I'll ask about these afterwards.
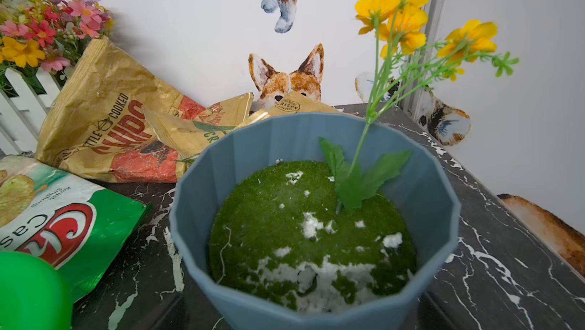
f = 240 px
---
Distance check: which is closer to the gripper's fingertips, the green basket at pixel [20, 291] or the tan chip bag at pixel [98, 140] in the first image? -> the green basket
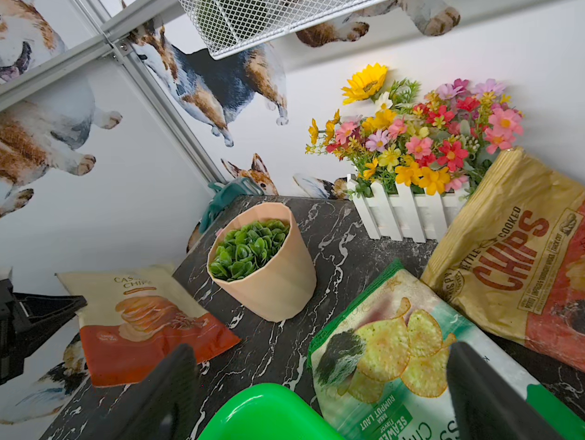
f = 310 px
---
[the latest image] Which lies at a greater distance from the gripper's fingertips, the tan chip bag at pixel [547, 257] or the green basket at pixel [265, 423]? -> the tan chip bag
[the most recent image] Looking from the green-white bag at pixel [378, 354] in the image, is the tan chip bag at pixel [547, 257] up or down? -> up
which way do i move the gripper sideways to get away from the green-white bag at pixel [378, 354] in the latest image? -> left
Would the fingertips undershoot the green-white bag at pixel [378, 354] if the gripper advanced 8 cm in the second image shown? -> yes
